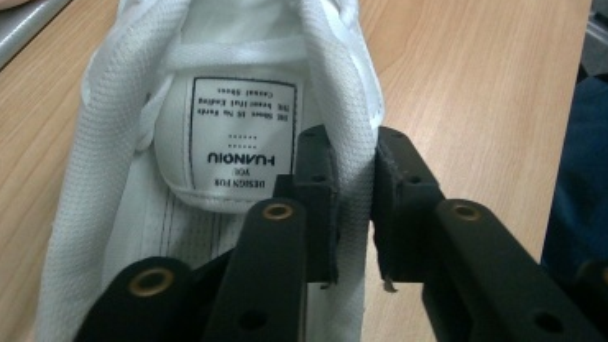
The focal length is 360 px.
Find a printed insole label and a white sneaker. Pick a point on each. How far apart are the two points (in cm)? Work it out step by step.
Printed insole label: at (245, 127), depth ~ 12.0 cm
White sneaker: at (230, 64), depth ~ 11.9 cm
Offset in the image plane ~ 2.1 cm
Depth offset = 12.0 - 11.9 = 0.1 cm
Distance = sqrt(offset in the image plane**2 + depth offset**2) = sqrt(2.1**2 + 0.1**2) = 2.1 cm
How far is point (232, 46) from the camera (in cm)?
11.8
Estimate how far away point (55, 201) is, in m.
0.153
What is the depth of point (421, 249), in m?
0.078
